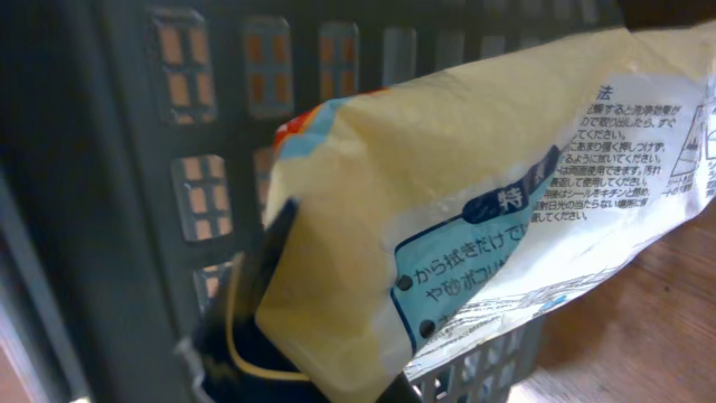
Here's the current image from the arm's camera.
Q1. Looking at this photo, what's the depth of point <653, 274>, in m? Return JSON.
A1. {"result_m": 0.214}

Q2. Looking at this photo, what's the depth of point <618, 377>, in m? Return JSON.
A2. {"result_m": 0.245}

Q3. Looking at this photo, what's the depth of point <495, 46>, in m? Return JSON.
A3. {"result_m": 0.149}

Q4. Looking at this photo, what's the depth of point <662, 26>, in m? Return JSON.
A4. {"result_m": 0.190}

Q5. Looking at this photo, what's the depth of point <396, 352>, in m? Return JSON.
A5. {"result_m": 0.082}

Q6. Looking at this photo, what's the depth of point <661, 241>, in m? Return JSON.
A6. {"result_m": 0.207}

